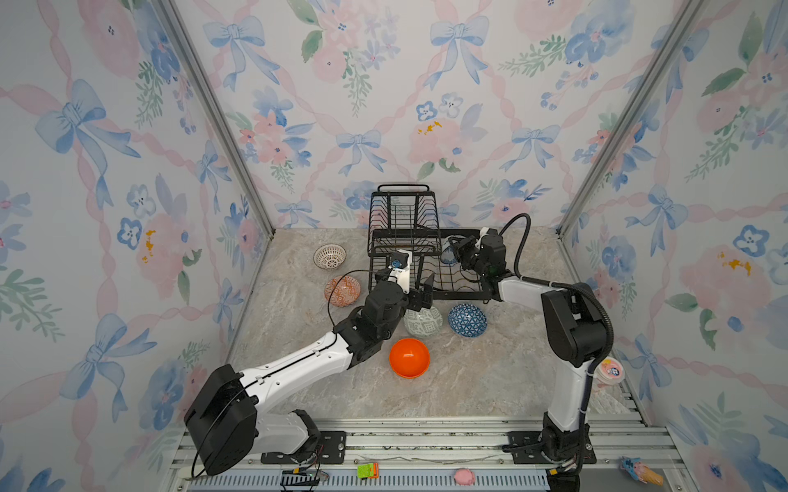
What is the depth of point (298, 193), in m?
1.132
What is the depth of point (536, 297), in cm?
62.6
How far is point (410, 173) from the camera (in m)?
1.070
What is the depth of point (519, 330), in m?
0.959
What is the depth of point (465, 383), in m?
0.858
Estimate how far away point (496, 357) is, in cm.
90.6
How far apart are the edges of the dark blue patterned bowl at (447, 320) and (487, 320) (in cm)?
12.0
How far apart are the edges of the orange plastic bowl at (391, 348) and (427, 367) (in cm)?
11.2
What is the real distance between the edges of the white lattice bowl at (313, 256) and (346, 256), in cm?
11.7
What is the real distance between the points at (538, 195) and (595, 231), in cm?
22.9
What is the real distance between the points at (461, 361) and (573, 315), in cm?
42.1
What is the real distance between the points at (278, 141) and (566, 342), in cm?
95.7
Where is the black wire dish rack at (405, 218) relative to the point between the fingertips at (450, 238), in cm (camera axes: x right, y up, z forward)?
-14.2, 6.5, 0.2
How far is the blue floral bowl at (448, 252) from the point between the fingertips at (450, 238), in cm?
4.6
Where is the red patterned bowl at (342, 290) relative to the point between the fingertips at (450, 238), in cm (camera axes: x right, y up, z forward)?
-35.5, -17.2, 4.8
